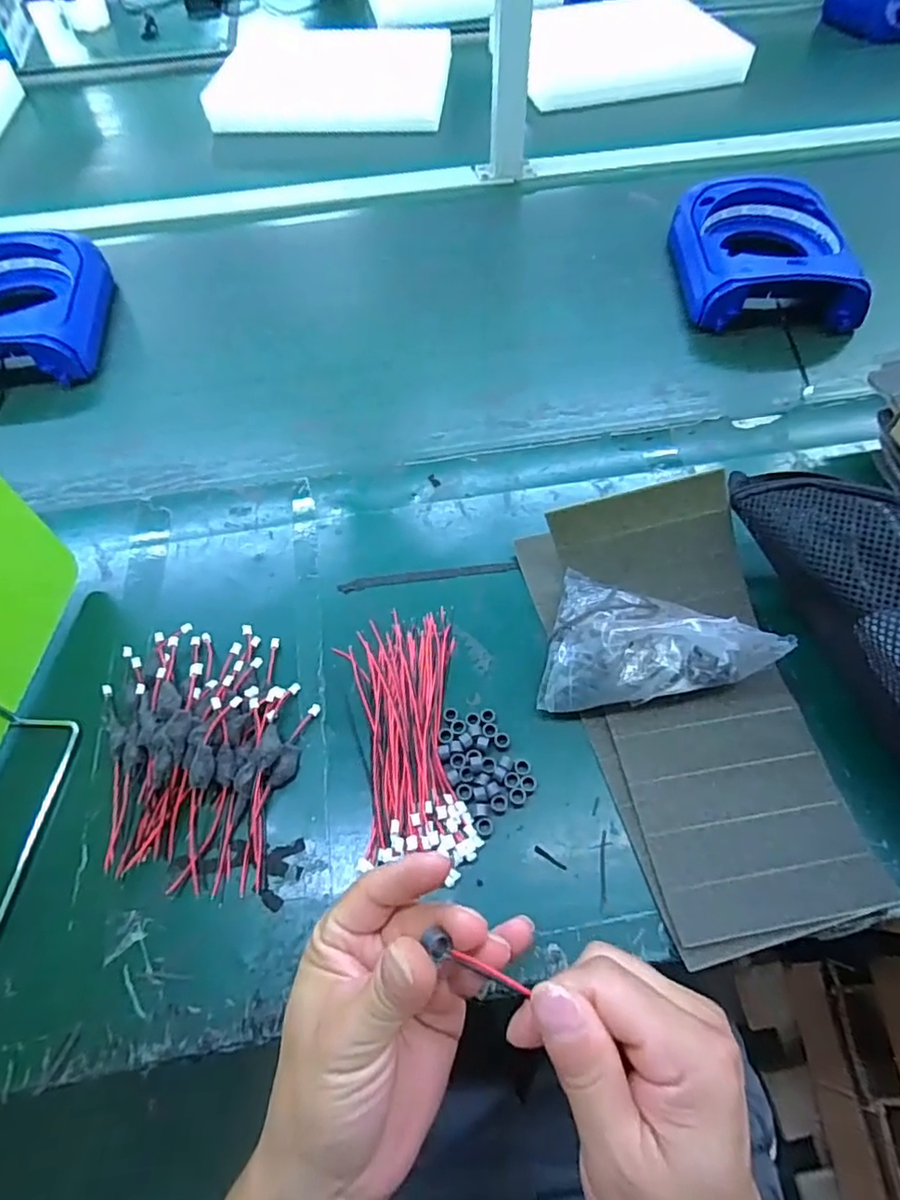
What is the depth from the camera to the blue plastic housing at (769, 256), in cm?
65.2
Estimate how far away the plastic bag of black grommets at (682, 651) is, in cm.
38.6
